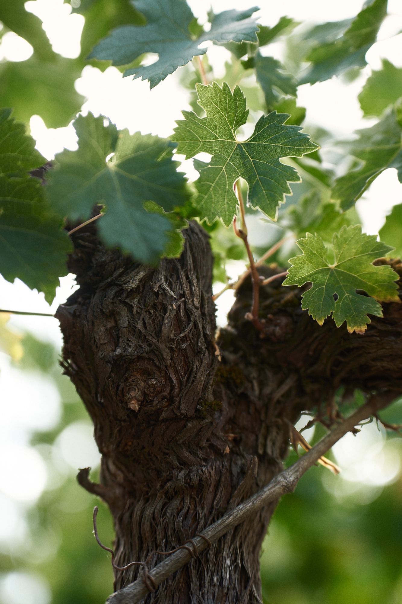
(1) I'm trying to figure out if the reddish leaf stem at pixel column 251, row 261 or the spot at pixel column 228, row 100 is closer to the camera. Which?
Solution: the spot at pixel column 228, row 100
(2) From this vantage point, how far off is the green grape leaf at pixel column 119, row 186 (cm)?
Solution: 25.2cm
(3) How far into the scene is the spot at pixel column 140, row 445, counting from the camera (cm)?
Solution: 31.1cm
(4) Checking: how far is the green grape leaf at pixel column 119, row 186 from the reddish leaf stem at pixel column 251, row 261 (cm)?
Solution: 11.4cm
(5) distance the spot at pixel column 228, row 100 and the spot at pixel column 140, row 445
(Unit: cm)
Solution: 18.6cm
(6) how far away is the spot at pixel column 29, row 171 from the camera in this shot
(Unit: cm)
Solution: 27.7cm
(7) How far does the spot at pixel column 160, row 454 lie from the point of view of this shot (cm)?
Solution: 30.9cm
